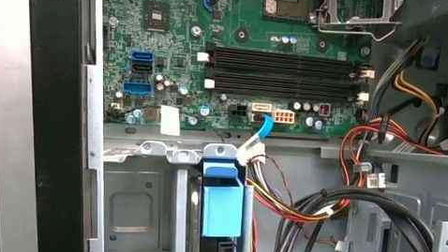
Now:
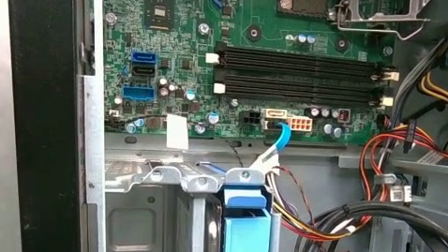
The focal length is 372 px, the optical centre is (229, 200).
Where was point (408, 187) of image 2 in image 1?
[382, 175]
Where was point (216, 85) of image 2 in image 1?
[206, 81]
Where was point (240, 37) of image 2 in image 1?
[229, 38]
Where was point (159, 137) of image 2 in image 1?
[156, 128]
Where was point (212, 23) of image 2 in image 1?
[203, 26]
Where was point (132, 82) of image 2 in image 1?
[132, 78]
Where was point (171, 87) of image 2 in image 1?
[166, 83]
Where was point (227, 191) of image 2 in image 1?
[205, 163]
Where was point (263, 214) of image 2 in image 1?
[237, 184]
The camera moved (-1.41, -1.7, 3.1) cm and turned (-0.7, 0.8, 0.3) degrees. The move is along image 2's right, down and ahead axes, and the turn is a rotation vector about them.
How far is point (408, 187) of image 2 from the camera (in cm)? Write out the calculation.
Match in image 1: (382, 175)
Lens distortion: small
Without the rotation = (382, 175) rotated by (0.7, -0.8, -0.3) degrees = (376, 170)
Parallax in x = 376 - 408 = -32 px
Pixels from centre = 376 - 229 = 147 px
Depth = (focal length · move right - pixels from centre · move ahead) / parallax = (372 · (-1.41) - 147 · 3.1) / (-32) = (-524.52 - 455.7) / (-32) = -980.22 / (-32) = 30.6 cm
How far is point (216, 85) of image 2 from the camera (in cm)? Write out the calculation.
Match in image 1: (206, 81)
Lens distortion: small
Without the rotation = (206, 81) rotated by (0.7, -0.8, -0.3) degrees = (200, 76)
Parallax in x = 200 - 216 = -16 px
Pixels from centre = 200 - 229 = -29 px
Depth = (focal length · move right - pixels from centre · move ahead) / parallax = (372 · (-1.41) - (-29) · 3.1) / (-16) = (-524.52 - (-89.9)) / (-16) = -434.62 / (-16) = 27.2 cm
